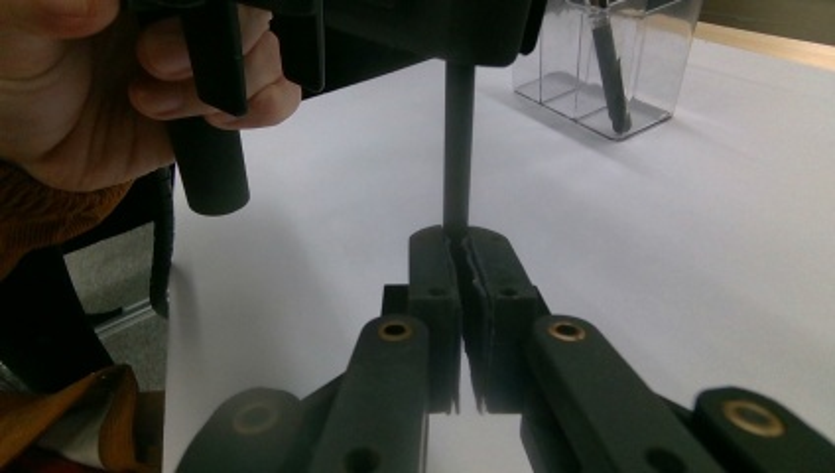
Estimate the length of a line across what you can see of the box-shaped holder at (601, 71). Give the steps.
Actual span: about 12.7 cm
Edge pixels: (514, 69), (684, 69)
Span in pixels = 684 - 514 = 170 px
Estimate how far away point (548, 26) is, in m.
0.312
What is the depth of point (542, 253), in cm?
23.8
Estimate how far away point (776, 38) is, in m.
0.431
